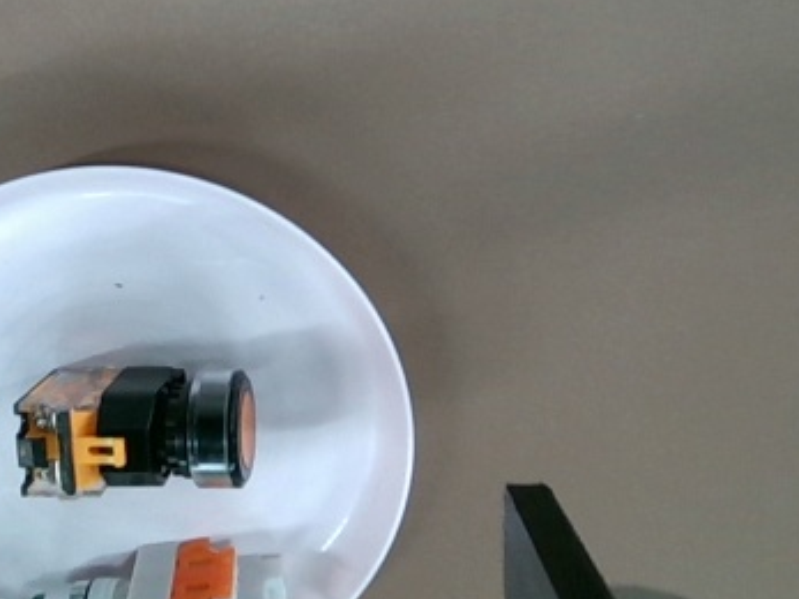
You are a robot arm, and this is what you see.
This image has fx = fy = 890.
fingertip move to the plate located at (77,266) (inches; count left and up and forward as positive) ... 2, 1, 5
